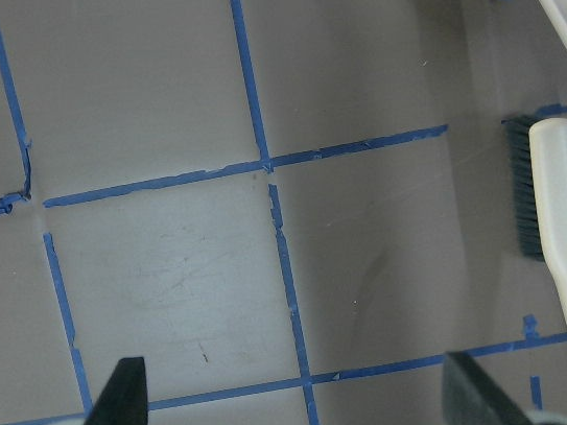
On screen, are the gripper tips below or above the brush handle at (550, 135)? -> below
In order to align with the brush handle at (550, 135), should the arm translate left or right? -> right
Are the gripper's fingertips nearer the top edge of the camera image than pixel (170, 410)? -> yes
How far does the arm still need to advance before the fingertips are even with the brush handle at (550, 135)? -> about 11.2 in
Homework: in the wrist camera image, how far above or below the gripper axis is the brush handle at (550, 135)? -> up: 3.2 in
